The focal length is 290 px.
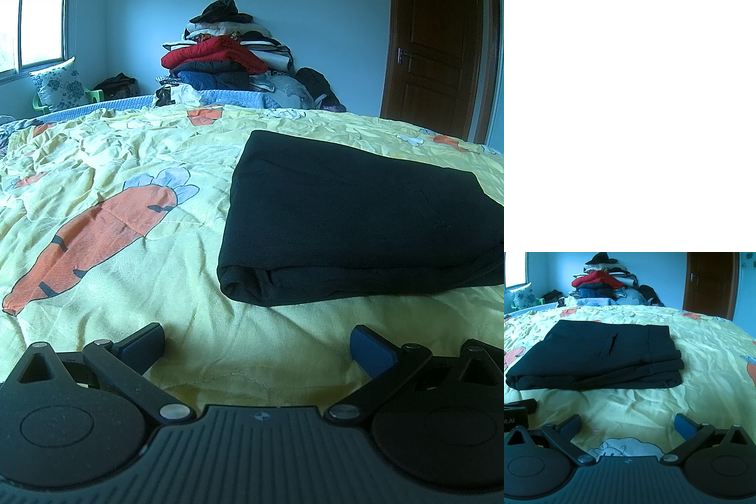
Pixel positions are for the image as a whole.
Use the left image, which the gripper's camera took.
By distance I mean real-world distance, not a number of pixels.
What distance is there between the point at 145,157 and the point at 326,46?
7.169 ft

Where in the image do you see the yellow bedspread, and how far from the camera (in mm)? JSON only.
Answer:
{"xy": [109, 163], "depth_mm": 347}

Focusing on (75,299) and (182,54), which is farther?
(182,54)

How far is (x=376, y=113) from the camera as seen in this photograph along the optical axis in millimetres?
2019

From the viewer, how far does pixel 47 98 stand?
1446 mm

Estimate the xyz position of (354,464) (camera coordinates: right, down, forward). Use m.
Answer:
(0.019, 0.040, 0.041)

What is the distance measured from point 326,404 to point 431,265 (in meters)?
0.110

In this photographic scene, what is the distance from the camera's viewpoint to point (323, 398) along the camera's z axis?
115 millimetres

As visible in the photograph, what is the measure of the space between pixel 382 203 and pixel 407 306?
3.55 inches

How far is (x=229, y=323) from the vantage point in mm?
149

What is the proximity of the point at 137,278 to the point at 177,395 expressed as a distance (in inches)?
3.47

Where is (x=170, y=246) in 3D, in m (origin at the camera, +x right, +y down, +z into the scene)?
(-0.060, -0.005, 0.206)

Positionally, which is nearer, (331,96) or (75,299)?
(75,299)

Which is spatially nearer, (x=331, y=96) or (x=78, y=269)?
(x=78, y=269)

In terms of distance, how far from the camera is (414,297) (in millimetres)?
160

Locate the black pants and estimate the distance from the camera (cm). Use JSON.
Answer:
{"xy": [361, 216], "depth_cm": 19.2}

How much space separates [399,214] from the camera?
19.8 cm

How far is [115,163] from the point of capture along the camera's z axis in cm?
34.3

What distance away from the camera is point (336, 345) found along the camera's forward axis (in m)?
0.138
